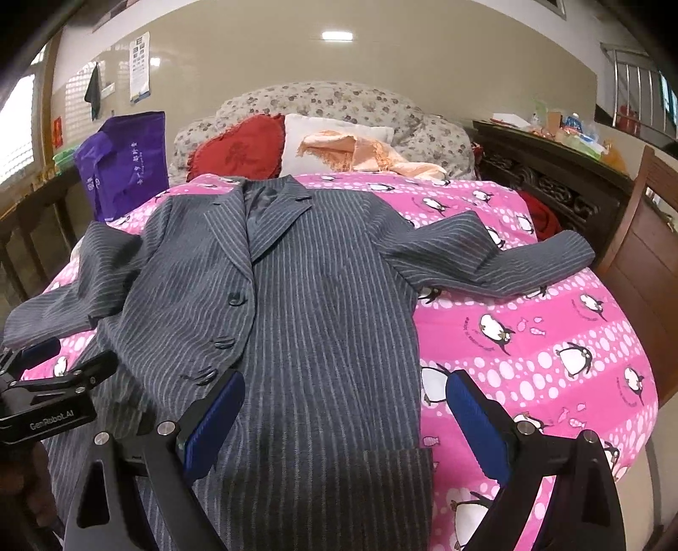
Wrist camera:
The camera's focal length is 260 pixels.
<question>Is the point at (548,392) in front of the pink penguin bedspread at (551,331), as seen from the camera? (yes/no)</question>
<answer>Yes</answer>
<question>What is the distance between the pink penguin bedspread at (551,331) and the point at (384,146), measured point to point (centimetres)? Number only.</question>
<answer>72.1</answer>
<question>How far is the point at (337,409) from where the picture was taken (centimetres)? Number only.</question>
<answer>19.2</answer>
